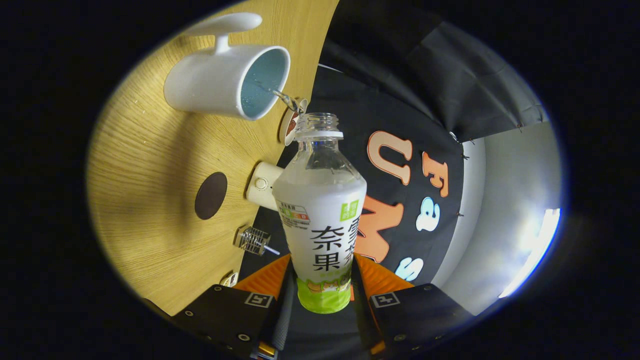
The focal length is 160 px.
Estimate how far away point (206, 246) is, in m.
0.255
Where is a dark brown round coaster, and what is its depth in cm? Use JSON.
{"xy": [210, 198], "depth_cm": 23.6}
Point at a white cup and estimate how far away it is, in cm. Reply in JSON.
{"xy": [218, 81], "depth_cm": 5.5}
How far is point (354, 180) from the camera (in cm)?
8.5
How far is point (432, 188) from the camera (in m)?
0.875
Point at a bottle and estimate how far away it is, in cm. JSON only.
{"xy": [321, 184], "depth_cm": 7.9}
